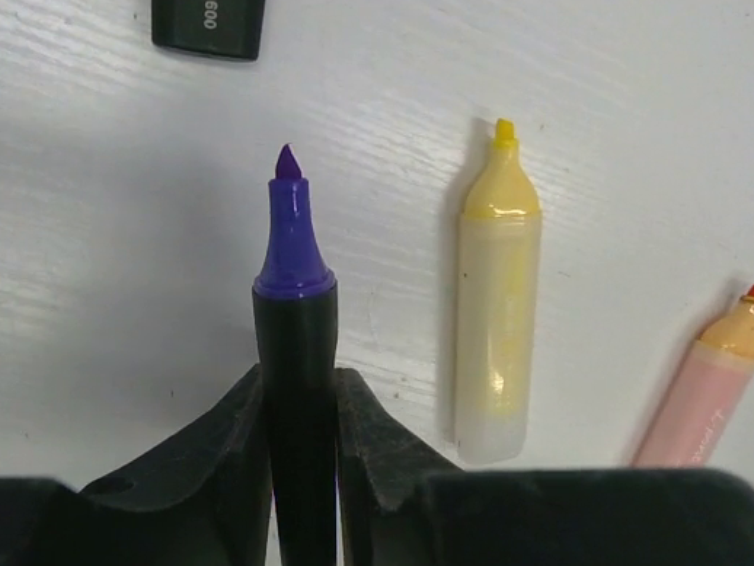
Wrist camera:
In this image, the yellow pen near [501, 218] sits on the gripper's right.
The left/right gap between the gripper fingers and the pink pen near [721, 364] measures 0.140 m to the right.
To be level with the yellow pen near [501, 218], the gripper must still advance 0.035 m.
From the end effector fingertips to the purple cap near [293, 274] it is 0.051 m.
